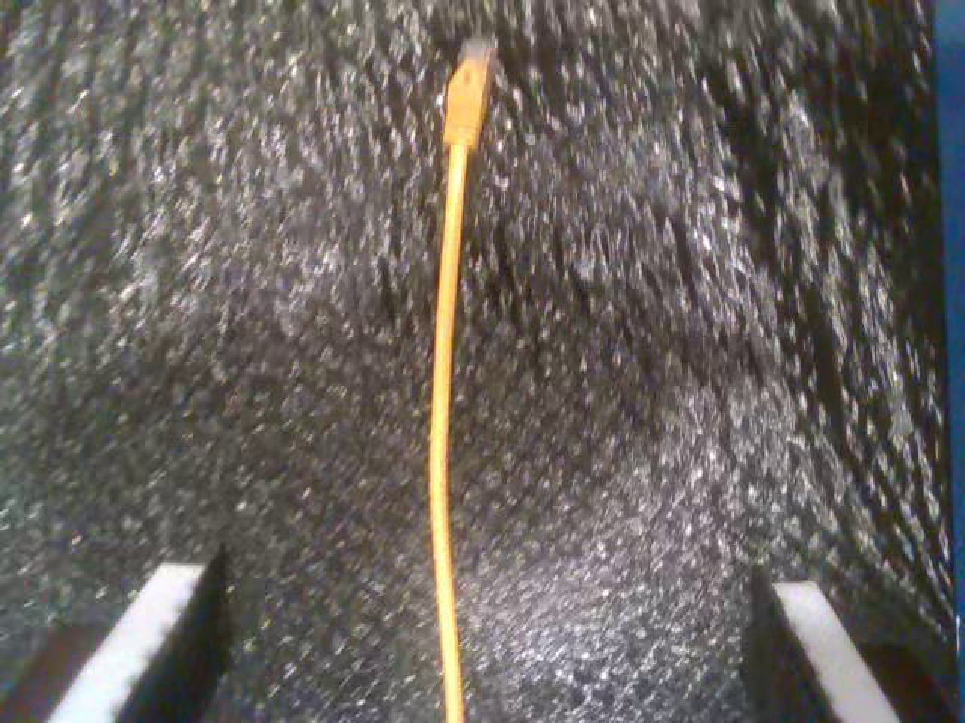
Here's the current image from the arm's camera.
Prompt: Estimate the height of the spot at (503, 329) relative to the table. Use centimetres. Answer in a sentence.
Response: Its height is 0.0 cm.

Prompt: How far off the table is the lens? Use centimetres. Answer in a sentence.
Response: It's 32.2 cm up.

